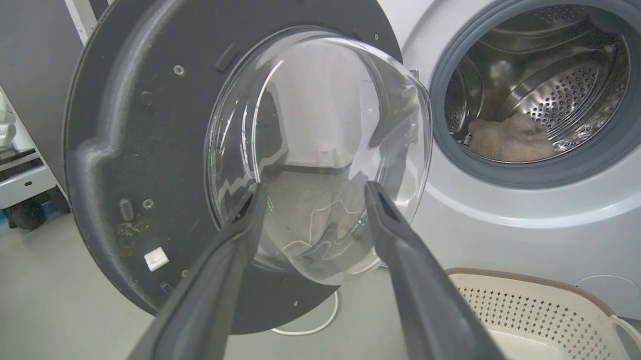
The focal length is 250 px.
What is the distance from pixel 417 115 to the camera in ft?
0.959

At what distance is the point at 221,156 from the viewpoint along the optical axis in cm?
21.9

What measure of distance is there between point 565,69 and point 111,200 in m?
0.937

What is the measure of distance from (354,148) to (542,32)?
670 mm

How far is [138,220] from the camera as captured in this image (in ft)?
0.622

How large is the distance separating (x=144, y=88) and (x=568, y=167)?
634mm

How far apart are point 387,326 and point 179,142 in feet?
2.030

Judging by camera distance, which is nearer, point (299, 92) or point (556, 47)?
point (299, 92)

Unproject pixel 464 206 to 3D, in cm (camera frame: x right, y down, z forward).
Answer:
(31.7, 7.1, 52.7)

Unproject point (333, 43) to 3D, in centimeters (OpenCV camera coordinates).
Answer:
(1.4, -13.0, 24.0)

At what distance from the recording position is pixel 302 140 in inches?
9.69

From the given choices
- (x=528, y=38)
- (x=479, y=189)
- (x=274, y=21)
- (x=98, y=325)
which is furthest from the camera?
(x=98, y=325)

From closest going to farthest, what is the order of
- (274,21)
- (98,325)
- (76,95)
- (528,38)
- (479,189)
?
1. (76,95)
2. (274,21)
3. (479,189)
4. (528,38)
5. (98,325)

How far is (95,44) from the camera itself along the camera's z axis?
0.159 meters

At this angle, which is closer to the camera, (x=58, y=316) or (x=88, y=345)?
(x=88, y=345)

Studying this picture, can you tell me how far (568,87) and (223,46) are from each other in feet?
2.702

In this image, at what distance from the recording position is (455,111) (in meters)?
0.776

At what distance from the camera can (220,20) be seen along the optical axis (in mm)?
194

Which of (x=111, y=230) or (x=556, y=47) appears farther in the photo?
(x=556, y=47)

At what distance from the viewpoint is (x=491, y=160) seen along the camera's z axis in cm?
53.9

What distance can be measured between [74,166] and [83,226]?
4.5 centimetres

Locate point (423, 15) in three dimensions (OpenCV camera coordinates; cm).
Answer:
(16.9, -25.7, 38.5)
